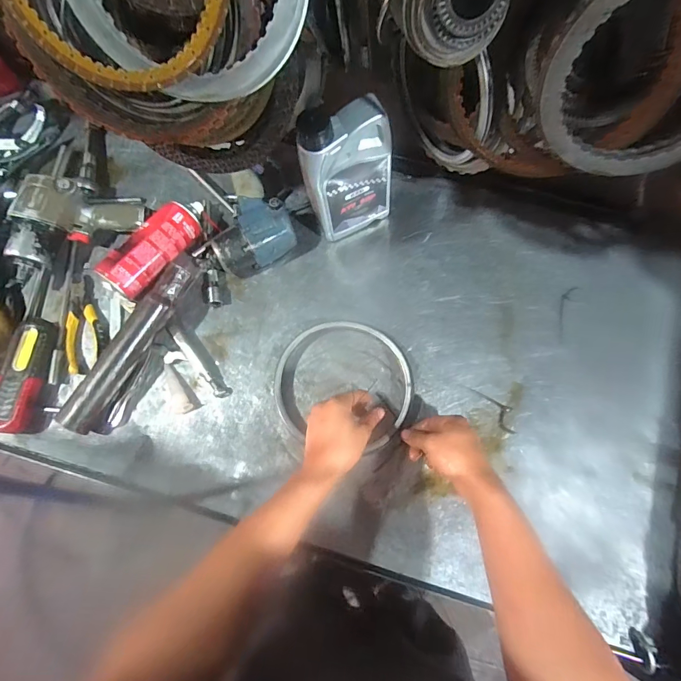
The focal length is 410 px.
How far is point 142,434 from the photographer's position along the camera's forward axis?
605 millimetres

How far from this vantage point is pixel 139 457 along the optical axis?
1.907 feet

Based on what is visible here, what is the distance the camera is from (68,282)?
648 millimetres

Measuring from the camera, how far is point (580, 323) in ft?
2.054

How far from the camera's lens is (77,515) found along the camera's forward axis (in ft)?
4.568

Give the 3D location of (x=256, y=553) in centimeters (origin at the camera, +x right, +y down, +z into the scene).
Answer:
(-8.3, 21.1, 40.5)

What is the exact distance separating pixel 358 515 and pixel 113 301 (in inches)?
19.24

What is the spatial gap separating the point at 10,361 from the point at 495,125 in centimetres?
69.7

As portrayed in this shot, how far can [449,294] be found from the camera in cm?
64.1

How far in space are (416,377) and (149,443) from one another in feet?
1.333

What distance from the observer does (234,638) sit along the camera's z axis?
370 mm

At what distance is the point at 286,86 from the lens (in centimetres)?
39.6

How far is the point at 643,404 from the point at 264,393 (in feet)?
1.827

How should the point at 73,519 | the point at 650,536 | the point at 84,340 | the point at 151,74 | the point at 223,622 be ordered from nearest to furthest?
the point at 151,74 → the point at 223,622 → the point at 650,536 → the point at 84,340 → the point at 73,519

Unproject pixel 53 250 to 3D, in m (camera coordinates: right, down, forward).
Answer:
(-0.440, -0.138, 0.629)

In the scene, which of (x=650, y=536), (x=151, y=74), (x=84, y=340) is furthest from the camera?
(x=84, y=340)

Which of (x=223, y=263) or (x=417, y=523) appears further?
(x=223, y=263)

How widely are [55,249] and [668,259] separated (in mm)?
944

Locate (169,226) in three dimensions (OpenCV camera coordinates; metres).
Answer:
(-0.256, -0.171, 0.616)

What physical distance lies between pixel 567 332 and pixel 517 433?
0.175m

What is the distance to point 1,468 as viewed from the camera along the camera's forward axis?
141.5 centimetres

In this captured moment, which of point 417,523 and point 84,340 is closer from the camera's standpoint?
point 417,523
